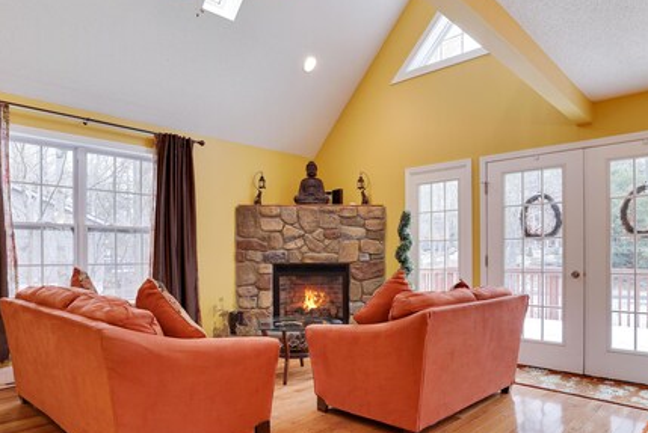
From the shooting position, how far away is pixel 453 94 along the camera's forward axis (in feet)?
16.4

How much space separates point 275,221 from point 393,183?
153 cm

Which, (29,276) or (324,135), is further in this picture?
(324,135)

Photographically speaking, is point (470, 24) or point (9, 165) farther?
point (9, 165)

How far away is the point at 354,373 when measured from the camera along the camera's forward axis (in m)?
2.83

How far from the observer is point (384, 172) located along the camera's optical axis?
5617mm

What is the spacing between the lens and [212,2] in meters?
4.42

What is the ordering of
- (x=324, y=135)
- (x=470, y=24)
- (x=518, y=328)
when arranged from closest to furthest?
(x=470, y=24), (x=518, y=328), (x=324, y=135)

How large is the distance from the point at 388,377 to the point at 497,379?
1152 mm

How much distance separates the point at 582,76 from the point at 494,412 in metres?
2.71

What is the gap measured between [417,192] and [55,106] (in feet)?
12.4

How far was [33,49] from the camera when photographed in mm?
3925

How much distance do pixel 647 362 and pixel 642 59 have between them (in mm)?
2459

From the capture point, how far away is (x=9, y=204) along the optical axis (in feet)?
12.8

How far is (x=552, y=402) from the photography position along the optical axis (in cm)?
319

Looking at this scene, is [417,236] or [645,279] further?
[417,236]

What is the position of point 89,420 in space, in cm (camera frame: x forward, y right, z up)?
(226, -120, -105)

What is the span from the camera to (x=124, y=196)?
15.8 feet

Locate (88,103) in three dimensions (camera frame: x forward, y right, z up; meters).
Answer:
(4.47, -2.22, 1.05)

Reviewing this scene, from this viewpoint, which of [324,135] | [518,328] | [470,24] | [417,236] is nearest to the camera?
[470,24]

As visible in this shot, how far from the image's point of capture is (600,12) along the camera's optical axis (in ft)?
8.66

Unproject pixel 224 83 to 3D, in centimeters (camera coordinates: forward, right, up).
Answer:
(500, -106, 141)

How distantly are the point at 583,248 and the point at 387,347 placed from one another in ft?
8.14
